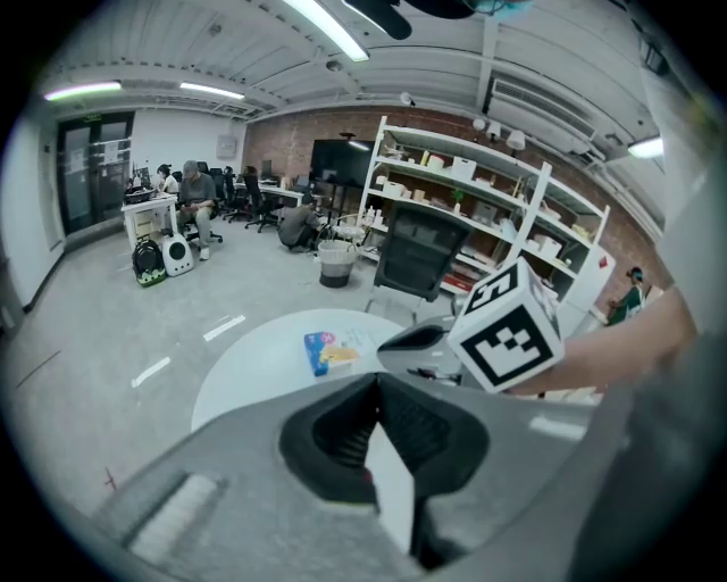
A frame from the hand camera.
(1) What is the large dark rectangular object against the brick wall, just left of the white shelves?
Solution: It is a large black screen, like a TV, on a stand.
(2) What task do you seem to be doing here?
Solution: Handling a thin white card-like item
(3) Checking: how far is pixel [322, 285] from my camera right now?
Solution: 1.71 m
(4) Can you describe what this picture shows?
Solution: A fisheye view of an office or workshop shows a gripper holding a thin white item near a round white table, with a marker-covered cube and someone's arm to the right, and shelves, desks and people in the background.
